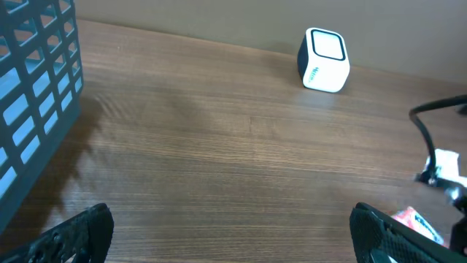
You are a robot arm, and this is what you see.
the scanner located at 324,60 L/R of the jaws ... right
the packet located at 418,220 L/R of the jaws ... right
sensor-to-scanner located at 324,60 distance (millimetres) ... 466
